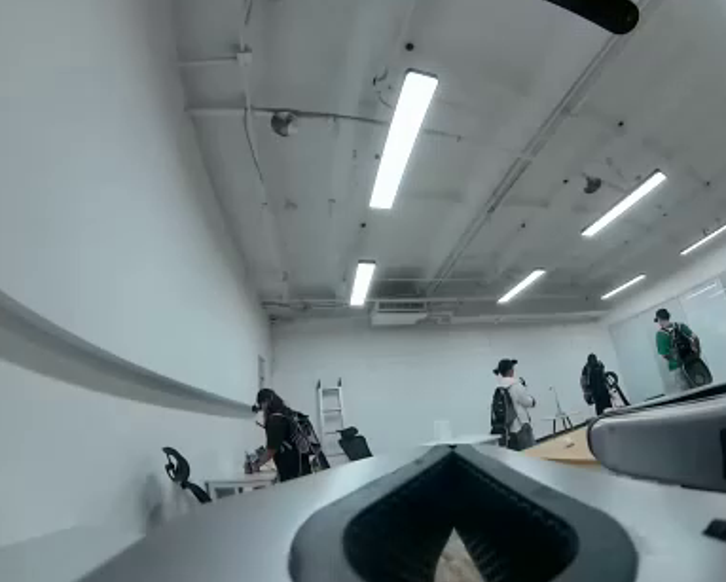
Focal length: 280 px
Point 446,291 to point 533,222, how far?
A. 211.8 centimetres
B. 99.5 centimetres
A
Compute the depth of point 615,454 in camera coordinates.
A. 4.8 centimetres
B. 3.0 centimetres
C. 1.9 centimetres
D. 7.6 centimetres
D
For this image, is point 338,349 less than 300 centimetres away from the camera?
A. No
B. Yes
A
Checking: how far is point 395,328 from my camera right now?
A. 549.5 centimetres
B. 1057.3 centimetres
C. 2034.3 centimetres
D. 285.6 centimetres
A
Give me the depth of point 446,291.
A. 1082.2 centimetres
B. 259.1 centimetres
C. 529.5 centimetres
C
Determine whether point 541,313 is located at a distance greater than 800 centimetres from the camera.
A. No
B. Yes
A
